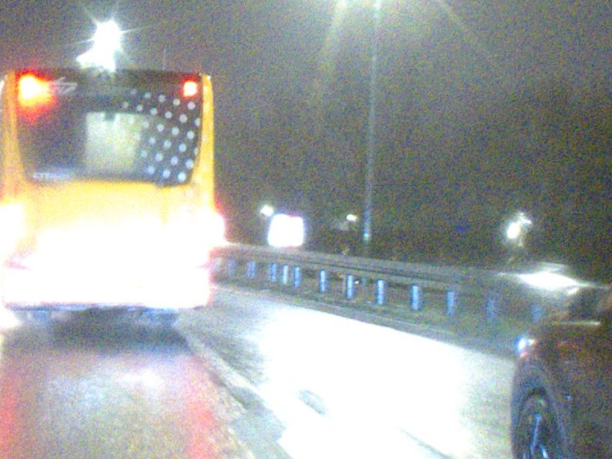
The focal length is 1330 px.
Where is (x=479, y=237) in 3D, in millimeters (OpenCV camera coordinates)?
(5308, 241, 41644)

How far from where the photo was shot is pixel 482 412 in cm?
1060

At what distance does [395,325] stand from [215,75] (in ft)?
16.6

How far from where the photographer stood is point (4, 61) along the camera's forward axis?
1463 centimetres

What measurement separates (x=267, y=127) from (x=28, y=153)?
38301 mm

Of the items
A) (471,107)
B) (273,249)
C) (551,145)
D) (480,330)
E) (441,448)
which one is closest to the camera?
(441,448)

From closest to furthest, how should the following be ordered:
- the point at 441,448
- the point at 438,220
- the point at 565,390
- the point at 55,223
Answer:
1. the point at 565,390
2. the point at 441,448
3. the point at 55,223
4. the point at 438,220

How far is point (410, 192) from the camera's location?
139 feet

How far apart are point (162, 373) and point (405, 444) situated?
20.9 feet

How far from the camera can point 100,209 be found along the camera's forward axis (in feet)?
48.5

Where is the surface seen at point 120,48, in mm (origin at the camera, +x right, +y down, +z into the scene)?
(-2001, -1855, 14157)

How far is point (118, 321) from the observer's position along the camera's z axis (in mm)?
14711

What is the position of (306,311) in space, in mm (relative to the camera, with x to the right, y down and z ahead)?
(-1, 1251, 21333)

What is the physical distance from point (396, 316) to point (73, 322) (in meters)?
5.53

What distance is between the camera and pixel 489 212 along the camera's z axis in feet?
143

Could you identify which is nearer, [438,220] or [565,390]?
[565,390]

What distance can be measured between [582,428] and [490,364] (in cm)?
763

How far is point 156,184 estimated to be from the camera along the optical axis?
48.9ft

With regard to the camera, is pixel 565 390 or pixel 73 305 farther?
pixel 73 305

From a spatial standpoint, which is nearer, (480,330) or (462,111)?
(480,330)

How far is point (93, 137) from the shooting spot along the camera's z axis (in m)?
14.8

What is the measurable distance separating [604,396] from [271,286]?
18.4m

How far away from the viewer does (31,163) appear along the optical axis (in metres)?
14.6
